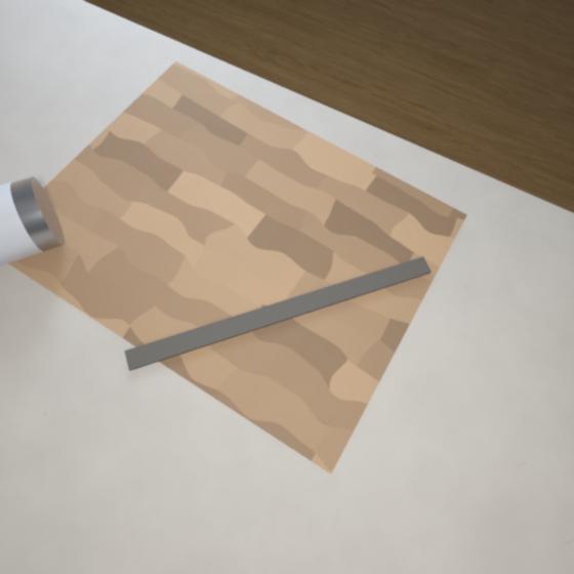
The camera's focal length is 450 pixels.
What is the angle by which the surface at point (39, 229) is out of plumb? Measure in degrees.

31

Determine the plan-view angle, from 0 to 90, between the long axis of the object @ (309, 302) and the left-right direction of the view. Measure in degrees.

20

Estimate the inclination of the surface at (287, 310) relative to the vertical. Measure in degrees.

90

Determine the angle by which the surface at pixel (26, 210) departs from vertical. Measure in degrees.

63

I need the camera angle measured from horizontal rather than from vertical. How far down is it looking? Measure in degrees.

66

